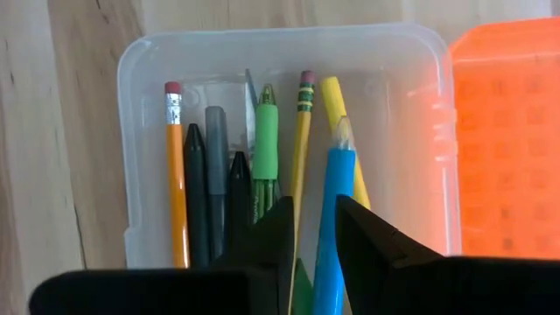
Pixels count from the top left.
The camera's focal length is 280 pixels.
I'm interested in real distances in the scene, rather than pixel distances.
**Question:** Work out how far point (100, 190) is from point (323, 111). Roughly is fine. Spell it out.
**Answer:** One hundred seventeen millimetres

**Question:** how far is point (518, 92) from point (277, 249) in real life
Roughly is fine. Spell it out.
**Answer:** One hundred sixty-five millimetres

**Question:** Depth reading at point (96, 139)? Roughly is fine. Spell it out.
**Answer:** One hundred thirty-eight millimetres

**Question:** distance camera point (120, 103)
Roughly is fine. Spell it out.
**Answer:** One hundred thirty-nine millimetres

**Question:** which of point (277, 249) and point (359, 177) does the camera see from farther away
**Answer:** Point (359, 177)

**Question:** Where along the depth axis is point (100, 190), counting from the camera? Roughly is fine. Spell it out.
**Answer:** One hundred thirty-eight millimetres

